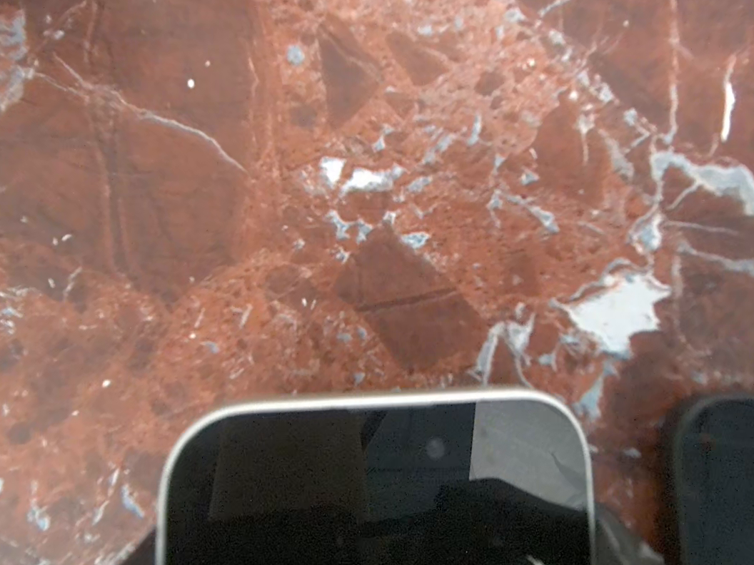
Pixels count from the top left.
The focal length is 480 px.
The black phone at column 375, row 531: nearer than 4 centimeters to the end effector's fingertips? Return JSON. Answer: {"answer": true}
